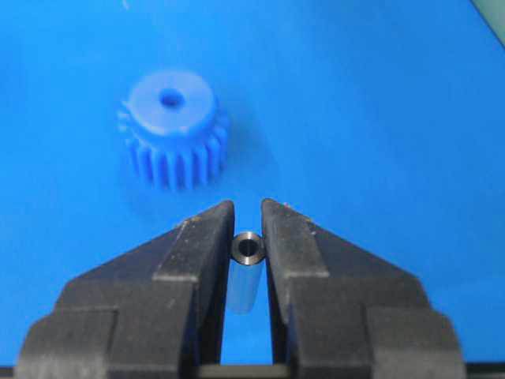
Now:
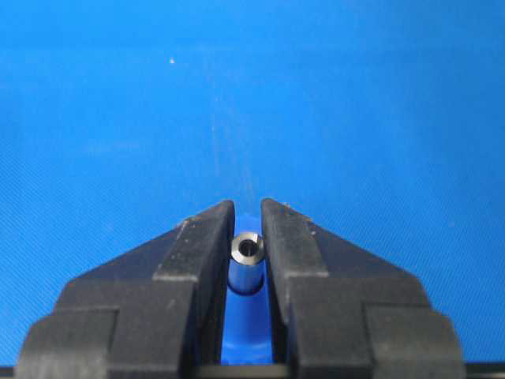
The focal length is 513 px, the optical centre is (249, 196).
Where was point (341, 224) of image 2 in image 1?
[247, 100]
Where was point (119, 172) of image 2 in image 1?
[94, 77]
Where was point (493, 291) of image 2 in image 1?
[351, 133]
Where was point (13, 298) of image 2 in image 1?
[27, 147]
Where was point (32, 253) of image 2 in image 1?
[38, 123]
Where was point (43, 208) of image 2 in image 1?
[43, 98]
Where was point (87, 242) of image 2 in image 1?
[75, 116]
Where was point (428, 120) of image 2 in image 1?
[311, 39]
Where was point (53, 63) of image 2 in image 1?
[45, 16]
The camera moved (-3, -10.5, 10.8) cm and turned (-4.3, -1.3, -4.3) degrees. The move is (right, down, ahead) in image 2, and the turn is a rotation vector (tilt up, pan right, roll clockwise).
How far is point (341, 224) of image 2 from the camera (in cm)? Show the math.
In image 1: (247, 100)
Lens distortion: small
With the camera's turn undone = (247, 100) rotated by (4.3, 1.3, 4.3) degrees = (267, 60)
Disparity in y = 60 − 224 = -164 px
Pixels from centre = 60 − 196 = -136 px
Depth = (focal length × move down − pixels from centre × move ahead) / disparity = (513 × (-10.5) − (-136) × 10.8) / (-164) = (-5386.5 − (-1468.8)) / (-164) = -3917.7 / (-164) = 23.9 cm
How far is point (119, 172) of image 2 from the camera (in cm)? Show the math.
In image 1: (94, 77)
Lens distortion: small
With the camera's turn undone = (94, 77) rotated by (4.3, 1.3, 4.3) degrees = (114, 25)
Disparity in y = 25 − 172 = -147 px
Pixels from centre = 25 − 196 = -171 px
Depth = (focal length × move down − pixels from centre × move ahead) / disparity = (513 × (-10.5) − (-171) × 10.8) / (-147) = (-5386.5 − (-1846.8)) / (-147) = -3539.7 / (-147) = 24.1 cm
